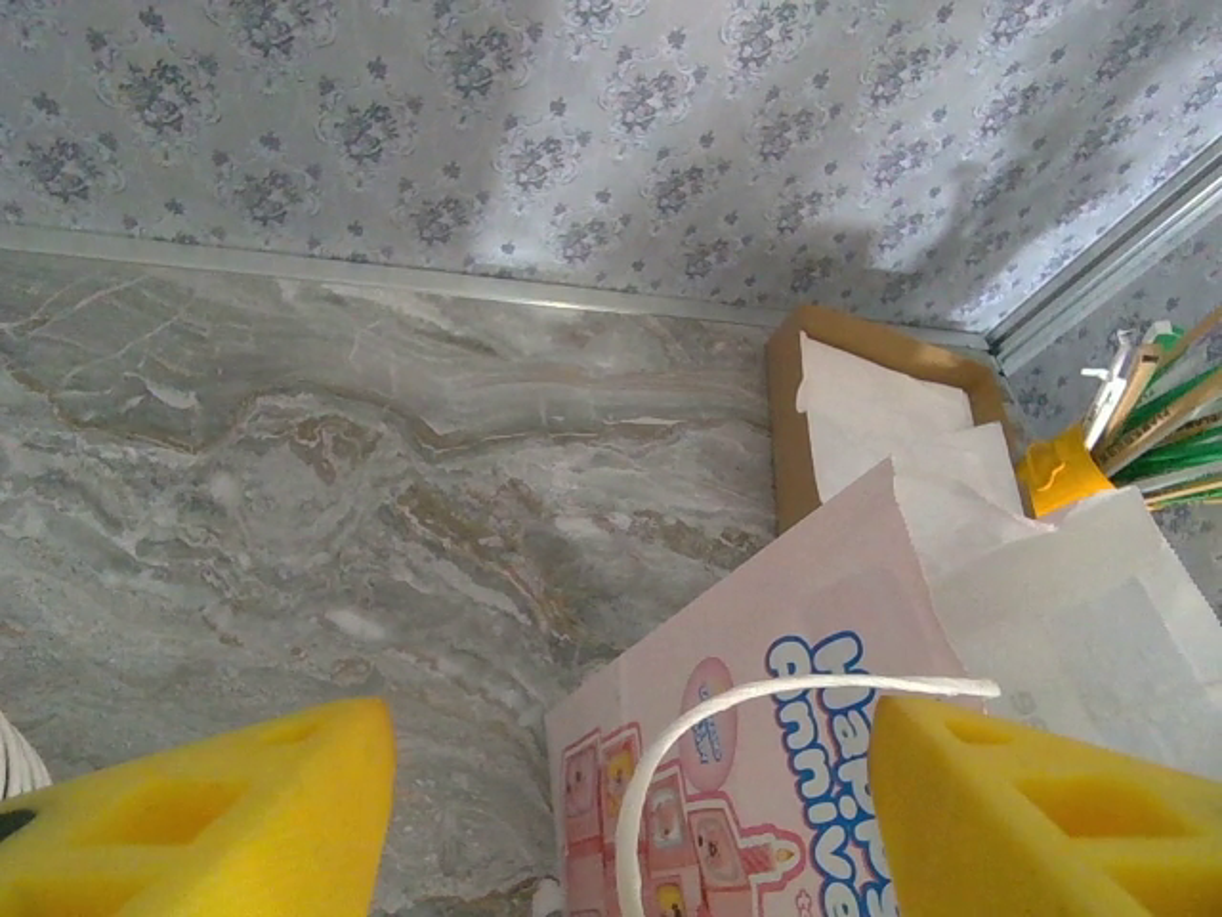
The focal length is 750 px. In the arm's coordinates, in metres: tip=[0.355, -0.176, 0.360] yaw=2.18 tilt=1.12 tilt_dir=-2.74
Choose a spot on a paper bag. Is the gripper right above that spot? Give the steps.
Paper bag: at (760, 826)
Spot straight below the gripper: below the picture
Gap right in the picture ≈ 0.097 m
Gap up in the picture ≈ 0.018 m
Picture right, in the arm's axes = (cos(yaw), sin(yaw)) = (cos(2.18), sin(2.18)) = (-0.572, 0.820)
Picture up, in the arm's axes = (-sin(yaw), cos(yaw)) = (-0.820, -0.572)
Move = gap right × picture right + gap up × picture up = 0.097 × (-0.572, 0.820) + 0.018 × (-0.820, -0.572) = (-0.070, 0.069) m
Goal = tip + move = (0.355, -0.176) + (-0.070, 0.069) = (0.285, -0.107) m
Length of the move = √((-0.070)² + 0.069²) = 0.098 m
Lined up (within 0.02 m)? 0.098 ≥ 0.02, so no
